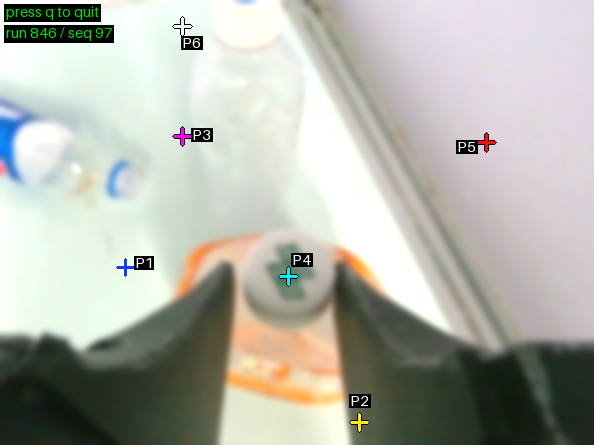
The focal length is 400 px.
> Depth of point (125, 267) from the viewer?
12.5 in
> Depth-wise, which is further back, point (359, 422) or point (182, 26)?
Point (182, 26)
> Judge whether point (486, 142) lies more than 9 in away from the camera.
Yep
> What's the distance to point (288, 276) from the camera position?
4.8 in
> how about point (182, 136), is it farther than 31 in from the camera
Nope
